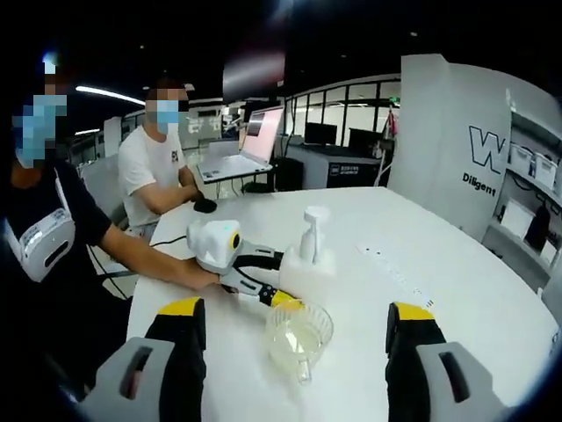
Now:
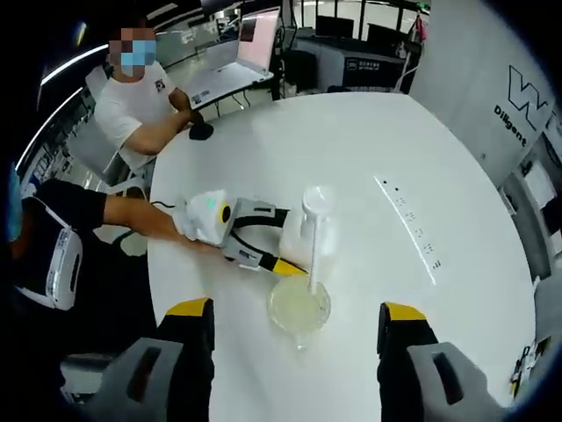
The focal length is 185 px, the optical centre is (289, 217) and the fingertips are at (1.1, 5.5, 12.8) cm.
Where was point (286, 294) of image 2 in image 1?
[284, 320]
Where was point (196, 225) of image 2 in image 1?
[207, 245]
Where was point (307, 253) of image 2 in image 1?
[306, 274]
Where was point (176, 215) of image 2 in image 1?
[185, 240]
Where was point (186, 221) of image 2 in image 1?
[200, 239]
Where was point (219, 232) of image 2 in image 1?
[227, 256]
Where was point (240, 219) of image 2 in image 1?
[242, 257]
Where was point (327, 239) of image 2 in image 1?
[325, 259]
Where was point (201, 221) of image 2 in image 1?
[214, 240]
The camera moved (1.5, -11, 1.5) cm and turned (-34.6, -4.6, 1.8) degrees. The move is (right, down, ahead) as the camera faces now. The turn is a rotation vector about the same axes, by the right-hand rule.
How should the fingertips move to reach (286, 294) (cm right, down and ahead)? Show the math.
Same point in image 1: (284, 320)
Lens distortion: noticeable, but triangulation still works here
Corrected for the turn = (284, 320) rotated by (34.6, 4.6, -1.8) degrees = (300, 199)
Parallax in y = 199 - 294 = -95 px
Pixels from centre = 199 - 217 = -18 px
Depth = (focal length * move down - pixels from centre * move ahead) / parallax = (185 * (-11) - (-18) * 1.5) / (-95) = (-2035 - (-27)) / (-95) = -2008 / (-95) = 21.1 cm
Right of the camera ≈ -0.4 cm
Down from the camera ≈ 9.3 cm
From the fingertips = (right, down, depth) - fingertips = (-0.4, 9.3, 21.1) - (1.1, 5.5, 12.8) = (-1.5, 3.8, 8.3) cm
Would the fingertips close on that exact spot? no
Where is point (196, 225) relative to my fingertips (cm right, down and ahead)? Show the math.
Same point in image 1: (207, 245)
Lens distortion: small
Corrected for the turn = (207, 245) rotated by (34.6, 4.6, -1.8) degrees = (217, 130)
Parallax in y = 130 - 225 = -95 px
Pixels from centre = 130 - 217 = -87 px
Depth = (focal length * move down - pixels from centre * move ahead) / parallax = (185 * (-11) - (-87) * 1.5) / (-95) = (-2035 - (-130.5)) / (-95) = -1904.5 / (-95) = 20.0 cm
Right of the camera ≈ -11.1 cm
Down from the camera ≈ 0.9 cm
From the fingertips = (right, down, depth) - fingertips = (-11.1, 0.9, 20.0) - (1.1, 5.5, 12.8) = (-12.2, -4.6, 7.2) cm
Would the fingertips close on that exact spot? no
